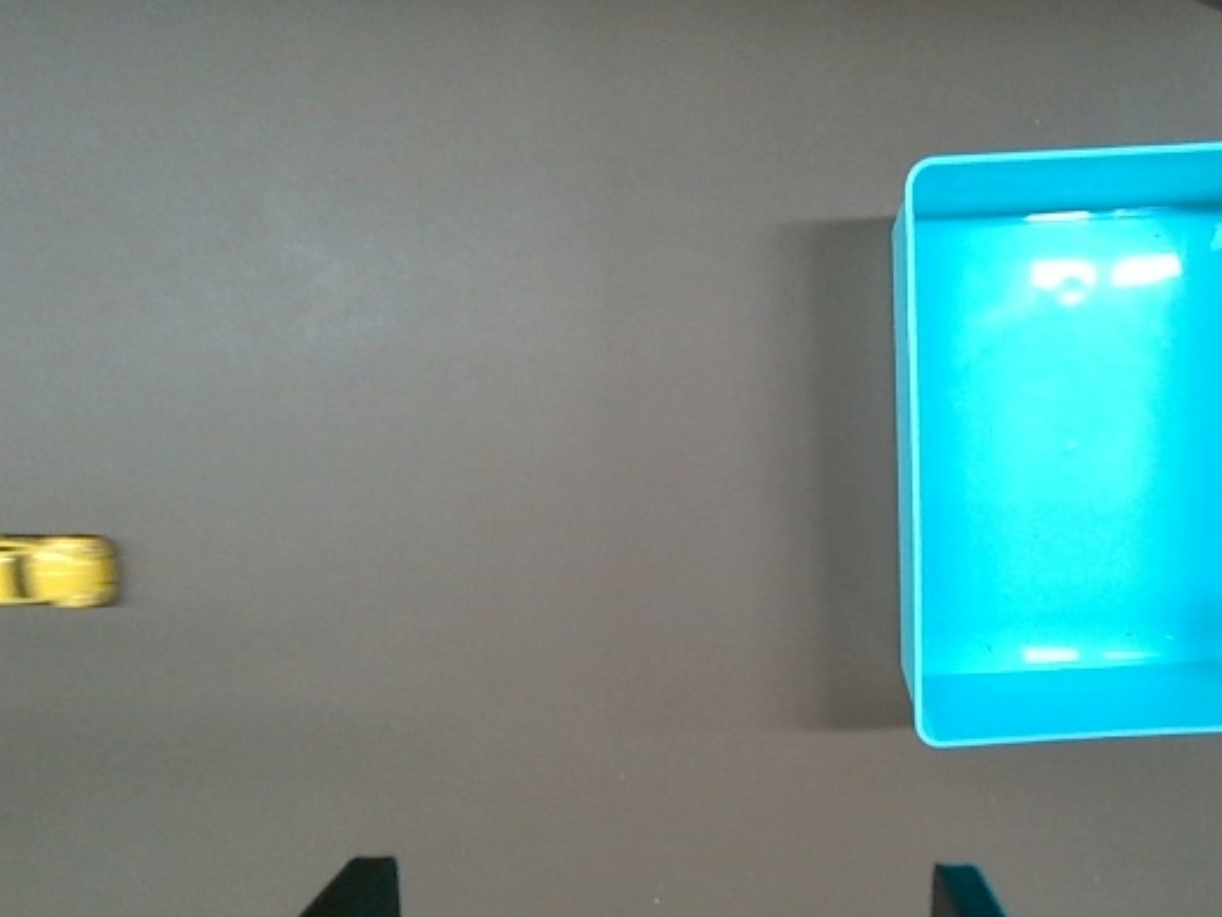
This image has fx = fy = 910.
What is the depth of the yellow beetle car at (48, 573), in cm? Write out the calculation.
Real size ≈ 4.6 cm
Edges: (48, 535), (48, 603)
Size in the image = 603 − 535 = 68 px
Distance from the camera = focal length × real size ÷ size in the image = 910 × 4.6 ÷ 68 = 61.6 cm
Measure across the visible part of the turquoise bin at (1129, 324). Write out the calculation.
Real size ≈ 32.1 cm
Edges: (1131, 149), (1142, 733)
Size in the image = √((1142 − 1131)² + (733 − 149)²) = 584 px
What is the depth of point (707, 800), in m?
0.635
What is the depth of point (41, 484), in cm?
59.9
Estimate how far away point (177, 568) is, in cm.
60.9
